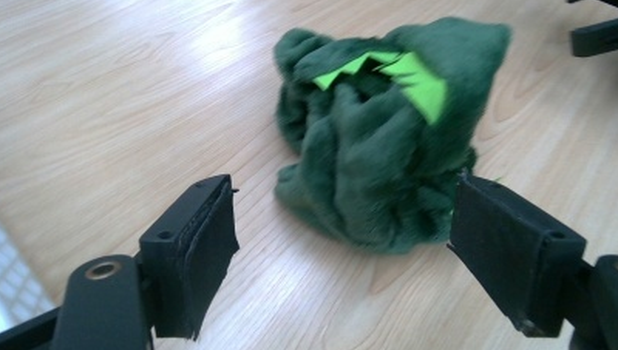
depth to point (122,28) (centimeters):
31
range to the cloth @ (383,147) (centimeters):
15
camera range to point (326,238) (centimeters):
21
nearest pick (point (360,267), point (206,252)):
point (206,252)
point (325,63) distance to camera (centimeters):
19
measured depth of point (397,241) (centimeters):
19
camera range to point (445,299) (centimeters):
19
